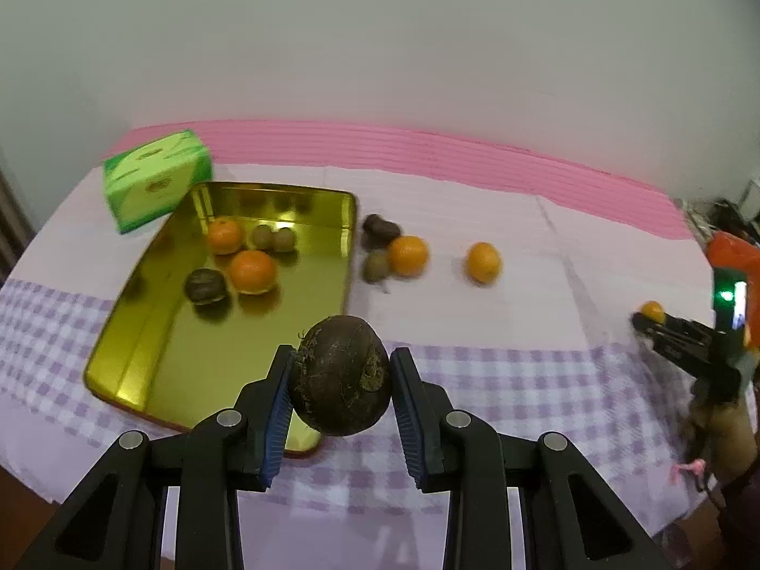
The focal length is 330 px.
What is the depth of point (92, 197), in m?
0.382
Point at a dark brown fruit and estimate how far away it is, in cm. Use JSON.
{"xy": [339, 377], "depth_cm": 10.2}
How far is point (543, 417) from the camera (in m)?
0.219
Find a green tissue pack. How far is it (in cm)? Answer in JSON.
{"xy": [147, 180], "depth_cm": 31.4}
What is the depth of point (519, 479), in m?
0.062
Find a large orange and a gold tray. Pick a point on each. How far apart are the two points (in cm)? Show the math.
Large orange: at (408, 252), depth ~ 29.4 cm
Gold tray: at (174, 362), depth ~ 23.8 cm
Gap in the image plane ~ 21.6 cm
Depth gap = 29.4 - 23.8 = 5.6 cm
Distance = sqrt(gap in the image plane**2 + depth gap**2) = sqrt(21.6**2 + 5.6**2) = 22.3 cm
